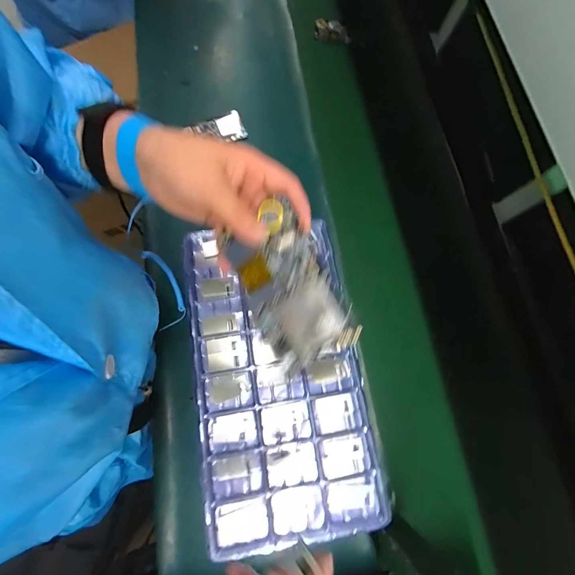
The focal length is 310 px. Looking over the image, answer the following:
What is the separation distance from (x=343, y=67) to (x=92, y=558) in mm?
1285

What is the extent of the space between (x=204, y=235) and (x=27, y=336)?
0.273 meters

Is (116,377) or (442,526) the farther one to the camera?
(442,526)

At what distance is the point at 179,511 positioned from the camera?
455 mm

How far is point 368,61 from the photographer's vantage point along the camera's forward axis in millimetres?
726

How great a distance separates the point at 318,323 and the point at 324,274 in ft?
0.121

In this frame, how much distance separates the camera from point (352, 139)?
30.35 inches

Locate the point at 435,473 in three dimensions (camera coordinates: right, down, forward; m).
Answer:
(0.276, 0.348, 0.580)

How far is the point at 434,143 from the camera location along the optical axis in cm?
64.4

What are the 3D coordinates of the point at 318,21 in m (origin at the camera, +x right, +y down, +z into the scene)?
(0.073, -0.627, 0.732)

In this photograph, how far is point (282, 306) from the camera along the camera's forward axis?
0.237m

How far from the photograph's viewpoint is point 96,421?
25.5cm

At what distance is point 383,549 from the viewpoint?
415mm

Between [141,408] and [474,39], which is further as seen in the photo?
[474,39]

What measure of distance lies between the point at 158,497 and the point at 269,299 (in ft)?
1.423

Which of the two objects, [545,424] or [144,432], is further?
[545,424]

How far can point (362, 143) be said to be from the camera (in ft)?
2.492

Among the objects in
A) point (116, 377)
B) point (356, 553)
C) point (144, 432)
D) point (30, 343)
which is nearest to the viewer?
point (30, 343)

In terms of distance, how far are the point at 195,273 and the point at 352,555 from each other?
19.31 inches

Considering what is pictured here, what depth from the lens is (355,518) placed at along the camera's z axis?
0.354 m

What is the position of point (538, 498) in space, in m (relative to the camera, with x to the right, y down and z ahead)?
(0.457, 0.384, 0.564)

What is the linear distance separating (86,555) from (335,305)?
2.960 ft

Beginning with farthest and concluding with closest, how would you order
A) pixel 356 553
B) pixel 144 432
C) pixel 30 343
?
pixel 356 553, pixel 144 432, pixel 30 343
